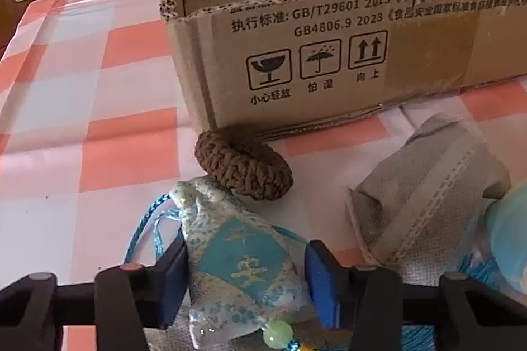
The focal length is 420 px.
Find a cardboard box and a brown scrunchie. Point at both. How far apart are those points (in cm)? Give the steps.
Cardboard box: at (366, 43), depth ≈ 18.5 cm
Brown scrunchie: at (243, 166), depth ≈ 16.9 cm
Gap in the image plane ≈ 8.0 cm
Depth gap = 18.5 - 16.9 = 1.6 cm
Distance = √(gap in the image plane² + depth gap²) = √(8.0² + 1.6²) = 8.2 cm
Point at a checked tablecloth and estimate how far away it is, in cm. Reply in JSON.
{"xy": [59, 110], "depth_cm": 25.0}
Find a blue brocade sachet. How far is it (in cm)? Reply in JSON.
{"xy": [243, 272], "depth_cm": 12.8}
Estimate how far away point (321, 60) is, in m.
0.19
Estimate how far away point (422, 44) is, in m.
0.19
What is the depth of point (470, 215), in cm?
14.5
